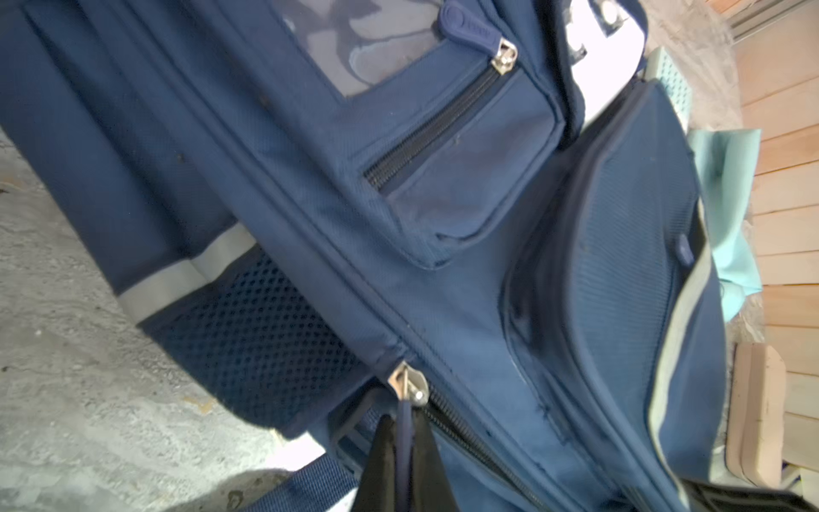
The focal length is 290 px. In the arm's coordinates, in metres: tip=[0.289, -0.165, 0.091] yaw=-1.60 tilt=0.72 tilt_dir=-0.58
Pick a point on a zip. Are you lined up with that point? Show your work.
Zip: at (465, 29)
Spot straight below the gripper: (399, 428)
Offset right in the image ≈ 0.031 m
Offset up in the image ≈ 0.147 m
Image right, in the arm's axes = (cos(yaw), sin(yaw)) = (cos(-1.60), sin(-1.60)) = (-0.029, -1.000)
Image up, in the arm's axes = (-sin(yaw), cos(yaw)) = (1.000, -0.029)
Move = offset right × image right + offset up × image up = 0.031 × (-0.029, -1.000) + 0.147 × (1.000, -0.029) = (0.146, -0.035) m
Goal = tip + move = (0.289, -0.165) + (0.146, -0.035) = (0.435, -0.200) m
Distance to move = √(0.146² + (-0.035)²) = 0.150 m
Lined up (within 0.02 m)? 0.150 ≥ 0.02, so no
